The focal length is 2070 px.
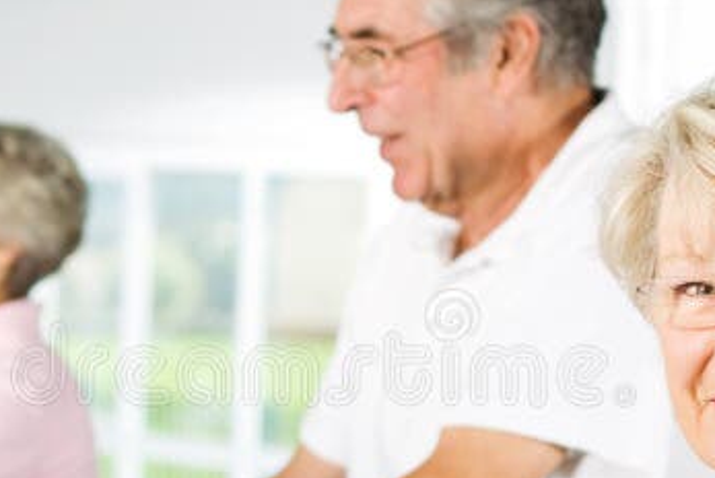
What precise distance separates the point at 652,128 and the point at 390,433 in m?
0.90

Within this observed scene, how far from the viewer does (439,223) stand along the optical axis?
2473 mm

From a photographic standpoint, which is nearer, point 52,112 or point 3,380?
point 3,380

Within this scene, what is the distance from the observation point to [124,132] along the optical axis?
995 cm

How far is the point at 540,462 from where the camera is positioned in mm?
2071

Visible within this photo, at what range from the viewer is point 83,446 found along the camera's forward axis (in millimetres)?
2967

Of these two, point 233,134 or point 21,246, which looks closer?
point 21,246

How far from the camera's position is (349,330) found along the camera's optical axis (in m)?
2.57

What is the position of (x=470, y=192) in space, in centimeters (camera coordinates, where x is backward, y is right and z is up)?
(-234, 13, 5)

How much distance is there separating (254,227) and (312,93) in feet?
2.49

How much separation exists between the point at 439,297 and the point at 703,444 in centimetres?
86

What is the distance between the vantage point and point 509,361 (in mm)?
2120

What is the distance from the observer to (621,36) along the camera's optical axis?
281 inches

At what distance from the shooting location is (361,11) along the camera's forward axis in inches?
91.8

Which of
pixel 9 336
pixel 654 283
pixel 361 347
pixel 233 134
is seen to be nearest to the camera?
pixel 654 283

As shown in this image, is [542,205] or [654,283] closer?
[654,283]

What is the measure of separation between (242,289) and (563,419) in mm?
7636

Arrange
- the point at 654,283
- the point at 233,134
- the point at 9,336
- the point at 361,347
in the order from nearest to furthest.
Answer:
1. the point at 654,283
2. the point at 361,347
3. the point at 9,336
4. the point at 233,134

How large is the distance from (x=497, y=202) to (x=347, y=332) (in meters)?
0.33

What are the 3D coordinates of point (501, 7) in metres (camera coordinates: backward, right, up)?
(-2.30, 0.16, 0.26)

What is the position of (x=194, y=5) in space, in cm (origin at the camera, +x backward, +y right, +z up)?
(-953, -75, 107)

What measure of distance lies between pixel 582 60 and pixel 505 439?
51 cm

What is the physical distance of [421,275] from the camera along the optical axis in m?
2.47
